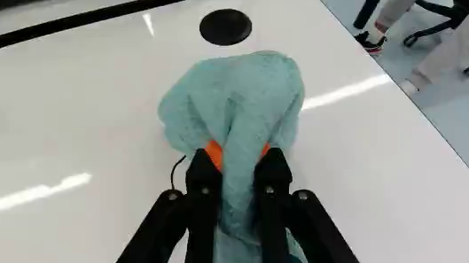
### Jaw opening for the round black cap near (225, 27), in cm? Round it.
9

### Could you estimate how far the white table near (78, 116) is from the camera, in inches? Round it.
11

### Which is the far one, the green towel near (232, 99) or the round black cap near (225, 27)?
round black cap

